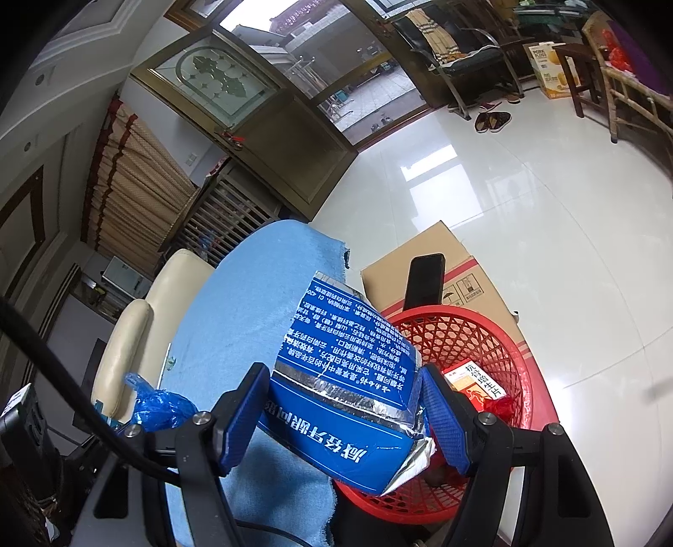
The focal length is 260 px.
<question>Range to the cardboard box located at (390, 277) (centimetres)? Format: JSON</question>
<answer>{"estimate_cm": 52.4}</answer>
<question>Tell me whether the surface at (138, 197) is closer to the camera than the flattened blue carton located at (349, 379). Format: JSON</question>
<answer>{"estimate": false}</answer>
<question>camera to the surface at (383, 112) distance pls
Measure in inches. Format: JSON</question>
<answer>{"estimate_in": 88.3}</answer>
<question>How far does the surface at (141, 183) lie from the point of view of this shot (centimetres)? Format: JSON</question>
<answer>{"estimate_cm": 228.4}</answer>
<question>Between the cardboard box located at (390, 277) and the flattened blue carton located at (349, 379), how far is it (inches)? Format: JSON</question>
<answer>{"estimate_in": 17.3}</answer>
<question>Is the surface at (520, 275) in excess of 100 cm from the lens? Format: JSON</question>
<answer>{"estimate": false}</answer>
